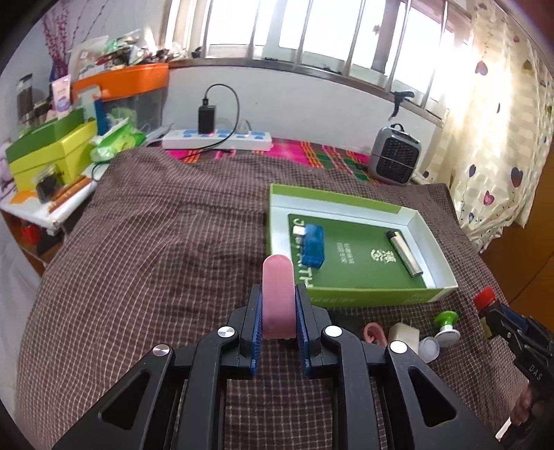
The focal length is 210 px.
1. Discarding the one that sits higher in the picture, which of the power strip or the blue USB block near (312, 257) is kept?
The blue USB block.
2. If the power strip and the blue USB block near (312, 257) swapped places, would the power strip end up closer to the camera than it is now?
Yes.
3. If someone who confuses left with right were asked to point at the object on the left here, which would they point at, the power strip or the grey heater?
The grey heater.
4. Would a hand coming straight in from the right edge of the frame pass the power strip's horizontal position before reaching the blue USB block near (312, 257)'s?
No.
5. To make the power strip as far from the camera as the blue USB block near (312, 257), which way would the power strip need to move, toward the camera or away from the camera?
Toward the camera.
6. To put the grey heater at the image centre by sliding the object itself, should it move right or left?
Left.
